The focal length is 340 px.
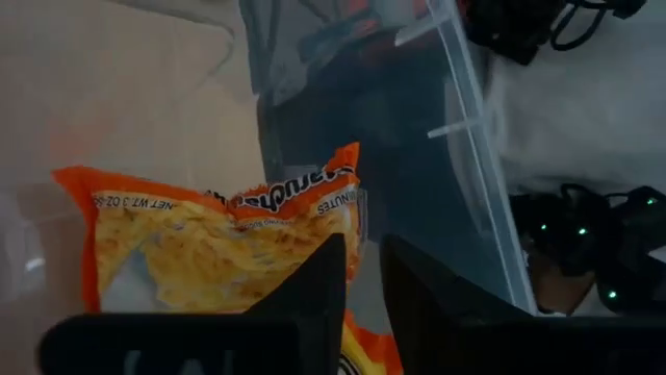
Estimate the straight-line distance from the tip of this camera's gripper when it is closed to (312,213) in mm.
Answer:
21

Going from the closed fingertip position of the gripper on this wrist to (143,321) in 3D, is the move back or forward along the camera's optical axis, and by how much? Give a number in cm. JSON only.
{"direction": "back", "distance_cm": 7.4}

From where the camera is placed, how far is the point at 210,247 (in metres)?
0.106

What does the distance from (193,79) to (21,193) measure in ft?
0.373

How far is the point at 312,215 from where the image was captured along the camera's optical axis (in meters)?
0.110

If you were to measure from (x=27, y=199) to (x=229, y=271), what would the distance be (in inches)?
3.78

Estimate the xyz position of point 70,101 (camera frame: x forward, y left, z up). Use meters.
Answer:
(0.153, 0.121, 0.041)

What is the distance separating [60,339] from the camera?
3.4cm

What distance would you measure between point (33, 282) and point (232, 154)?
12.6 cm

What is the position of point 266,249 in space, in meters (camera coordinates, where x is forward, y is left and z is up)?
(0.108, 0.022, -0.019)

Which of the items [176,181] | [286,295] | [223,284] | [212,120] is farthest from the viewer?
[212,120]

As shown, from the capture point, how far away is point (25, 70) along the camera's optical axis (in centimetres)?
14.1

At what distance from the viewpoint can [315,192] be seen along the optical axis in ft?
0.369

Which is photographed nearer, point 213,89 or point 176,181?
point 176,181

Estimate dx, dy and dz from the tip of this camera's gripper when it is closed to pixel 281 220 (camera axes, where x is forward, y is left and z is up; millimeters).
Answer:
(3, 28, 9)

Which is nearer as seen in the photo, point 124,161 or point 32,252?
point 32,252

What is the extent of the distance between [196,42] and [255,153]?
0.272 feet

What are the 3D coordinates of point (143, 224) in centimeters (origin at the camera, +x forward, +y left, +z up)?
(10.7, 6.1, -1.1)

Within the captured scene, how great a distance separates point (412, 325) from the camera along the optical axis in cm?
7.4

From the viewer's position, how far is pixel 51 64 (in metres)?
0.149

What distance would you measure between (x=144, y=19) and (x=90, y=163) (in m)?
0.094

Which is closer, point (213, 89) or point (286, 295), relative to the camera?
point (286, 295)

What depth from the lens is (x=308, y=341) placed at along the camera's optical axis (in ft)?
0.132

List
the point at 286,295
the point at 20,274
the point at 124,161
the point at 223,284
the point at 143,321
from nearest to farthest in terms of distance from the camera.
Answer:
the point at 143,321 < the point at 286,295 < the point at 223,284 < the point at 20,274 < the point at 124,161

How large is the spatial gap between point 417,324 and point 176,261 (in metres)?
0.078

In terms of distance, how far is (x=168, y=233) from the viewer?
0.349ft

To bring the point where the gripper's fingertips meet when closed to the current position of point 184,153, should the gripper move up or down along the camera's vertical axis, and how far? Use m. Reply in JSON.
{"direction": "up", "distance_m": 0.041}
